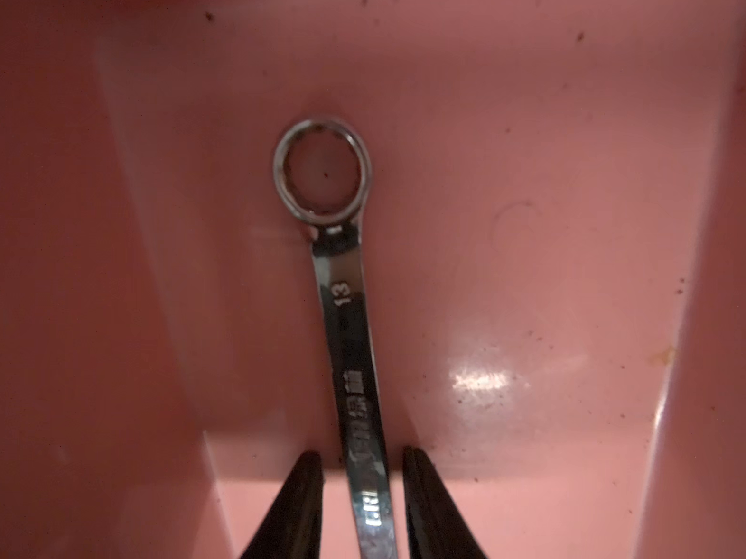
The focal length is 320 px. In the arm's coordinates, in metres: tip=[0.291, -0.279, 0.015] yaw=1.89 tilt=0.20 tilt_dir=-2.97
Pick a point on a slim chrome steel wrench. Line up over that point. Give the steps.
Slim chrome steel wrench: pixel (332, 228)
Spot straight below the gripper: (365, 464)
Gap right in the picture ≈ -0.007 m
Gap up in the picture ≈ 0.065 m
Picture right, in the arm's axes = (cos(yaw), sin(yaw)) = (cos(1.89), sin(1.89)) = (-0.314, 0.949)
Picture up, in the arm's axes = (-sin(yaw), cos(yaw)) = (-0.949, -0.314)
Move = gap right × picture right + gap up × picture up = -0.007 × (-0.314, 0.949) + 0.065 × (-0.949, -0.314) = (-0.059, -0.027) m
Target = tip + move = (0.291, -0.279) + (-0.059, -0.027) = (0.232, -0.306) m
Distance to move = √((-0.059)² + (-0.027)²) = 0.065 m
Lined up before moving (within 0.02 m)? 0.065 ≥ 0.02, so no
